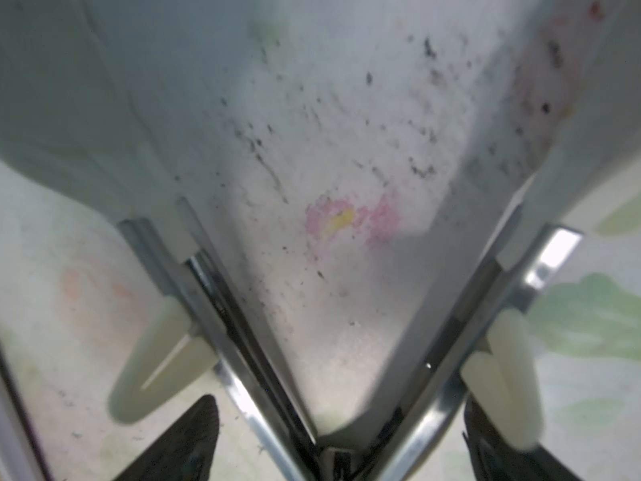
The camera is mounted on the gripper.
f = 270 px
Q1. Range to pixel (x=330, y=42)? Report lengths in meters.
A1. 0.065 meters

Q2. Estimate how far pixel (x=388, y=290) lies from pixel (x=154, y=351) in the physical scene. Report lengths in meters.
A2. 0.067 meters

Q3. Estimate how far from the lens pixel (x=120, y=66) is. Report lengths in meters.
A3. 0.075 meters

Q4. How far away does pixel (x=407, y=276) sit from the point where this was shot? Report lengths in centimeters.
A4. 8.2 centimeters

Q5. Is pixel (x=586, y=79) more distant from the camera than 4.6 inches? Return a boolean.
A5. false

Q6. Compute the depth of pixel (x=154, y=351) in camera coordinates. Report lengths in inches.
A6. 2.8 inches

